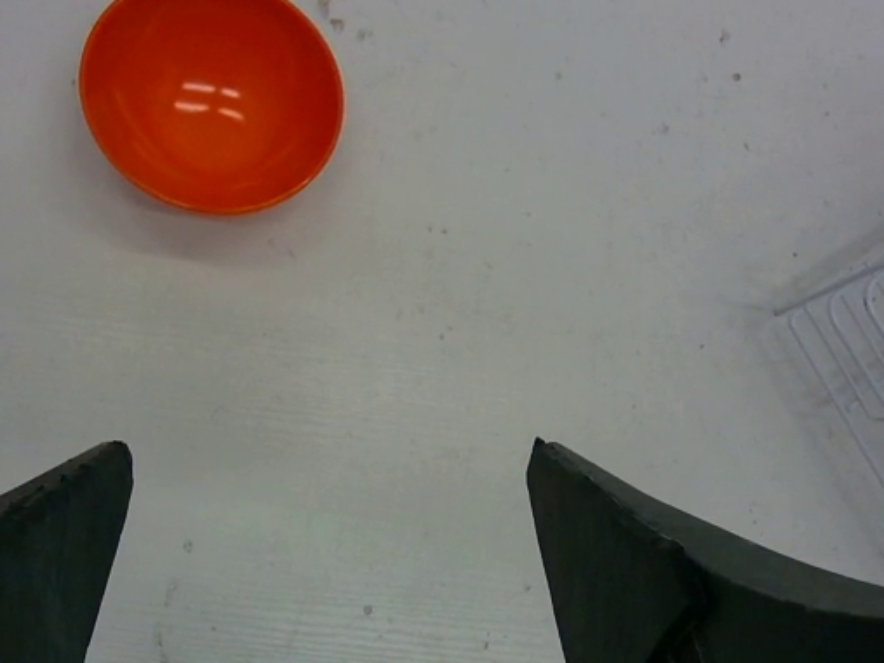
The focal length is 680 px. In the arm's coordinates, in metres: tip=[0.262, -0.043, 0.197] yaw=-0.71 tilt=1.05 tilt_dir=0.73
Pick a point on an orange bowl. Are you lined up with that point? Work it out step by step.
Orange bowl: at (207, 77)
Spot straight below the gripper: (252, 501)
Error right in the picture ~ -0.031 m
Error up in the picture ~ 0.197 m
Picture right, in the arm's axes = (cos(yaw), sin(yaw)) = (cos(-0.71), sin(-0.71)) = (0.758, -0.652)
Picture up, in the arm's axes = (-sin(yaw), cos(yaw)) = (0.652, 0.758)
Move = error right * picture right + error up * picture up = -0.031 * (0.758, -0.652) + 0.197 * (0.652, 0.758) = (0.105, 0.170) m
Target = tip + move = (0.262, -0.043) + (0.105, 0.170) = (0.367, 0.127) m
Length of the move = sqrt(0.105**2 + 0.170**2) = 0.200 m
Lined up (within 0.02 m)? 0.200 >= 0.02, so no
